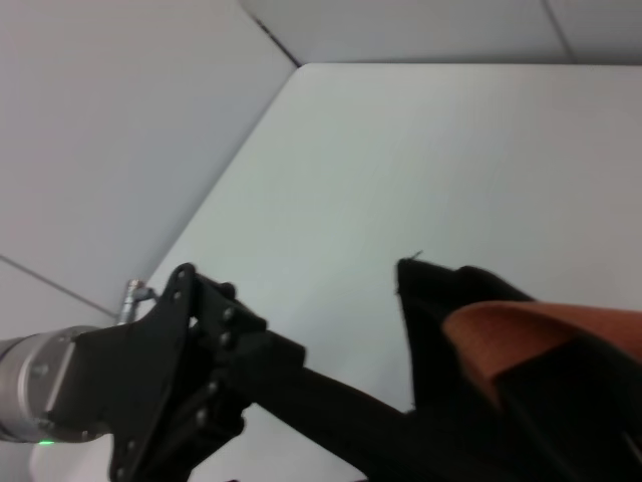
[request] Give me the range from the camera to the spot at pixel (303, 94). (Unit: cm) Use a full sentence.
[reply] Looking through the camera, the spot at pixel (303, 94) is about 75.5 centimeters away.
[request] Can you tell how far the spot at pixel (248, 210) is from the camera (cm)? Use a full sentence.
[reply] The camera sees the spot at pixel (248, 210) at a depth of 69.1 centimeters.
[request] From the spot at pixel (258, 29), how far is the spot at pixel (584, 185) (cm)? Use a full sentence.
[reply] Measured point to point, the spot at pixel (258, 29) and the spot at pixel (584, 185) are 51.6 centimeters apart.
